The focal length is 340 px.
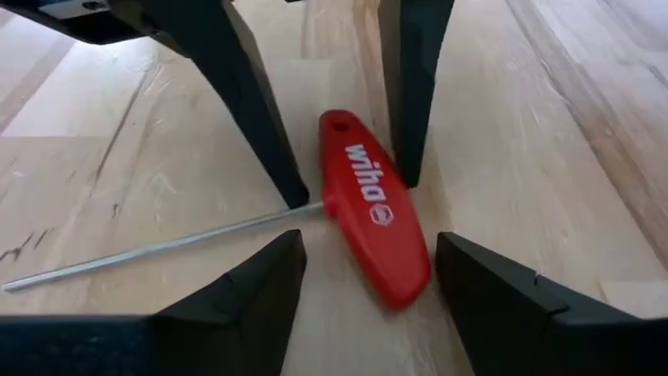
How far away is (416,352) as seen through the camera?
0.095 meters

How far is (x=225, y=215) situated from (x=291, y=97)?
0.215ft

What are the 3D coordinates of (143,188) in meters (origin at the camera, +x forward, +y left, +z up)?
(0.123, 0.072, 0.001)

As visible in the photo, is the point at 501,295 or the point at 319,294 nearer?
the point at 501,295

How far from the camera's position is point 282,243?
0.299ft

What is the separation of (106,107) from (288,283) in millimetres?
122

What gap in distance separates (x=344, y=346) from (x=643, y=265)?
0.103m

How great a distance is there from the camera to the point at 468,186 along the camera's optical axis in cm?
12.8

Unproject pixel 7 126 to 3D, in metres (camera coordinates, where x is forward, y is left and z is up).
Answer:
(0.138, 0.136, 0.026)

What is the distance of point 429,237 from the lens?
4.60 inches

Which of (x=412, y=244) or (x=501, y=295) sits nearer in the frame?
(x=501, y=295)

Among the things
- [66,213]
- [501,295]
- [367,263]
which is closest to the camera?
[501,295]

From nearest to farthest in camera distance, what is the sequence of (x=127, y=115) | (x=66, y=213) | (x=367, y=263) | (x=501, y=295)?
(x=501, y=295) → (x=367, y=263) → (x=66, y=213) → (x=127, y=115)

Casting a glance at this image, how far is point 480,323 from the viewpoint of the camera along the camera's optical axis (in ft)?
0.260

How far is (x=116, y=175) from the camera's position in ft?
0.414

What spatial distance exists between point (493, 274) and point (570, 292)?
0.014m

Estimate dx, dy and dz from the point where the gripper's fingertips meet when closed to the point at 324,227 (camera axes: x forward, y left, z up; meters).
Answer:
(0.008, 0.016, 0.006)

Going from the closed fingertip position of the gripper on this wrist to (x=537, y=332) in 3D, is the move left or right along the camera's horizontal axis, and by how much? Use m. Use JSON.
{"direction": "right", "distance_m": 0.025}

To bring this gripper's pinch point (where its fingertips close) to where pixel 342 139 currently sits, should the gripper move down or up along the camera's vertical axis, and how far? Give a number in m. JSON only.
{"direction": "up", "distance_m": 0.037}

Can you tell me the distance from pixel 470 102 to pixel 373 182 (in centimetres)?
7.7

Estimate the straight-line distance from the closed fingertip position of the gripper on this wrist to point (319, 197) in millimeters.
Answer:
28

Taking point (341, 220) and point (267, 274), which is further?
point (341, 220)

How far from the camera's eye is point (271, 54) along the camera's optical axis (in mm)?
173

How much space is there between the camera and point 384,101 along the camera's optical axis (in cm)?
15.5

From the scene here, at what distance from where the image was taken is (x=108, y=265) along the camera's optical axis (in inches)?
4.22

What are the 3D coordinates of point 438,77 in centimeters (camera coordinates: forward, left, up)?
(16.5, -4.9, 5.5)

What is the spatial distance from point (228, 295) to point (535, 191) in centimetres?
11.7
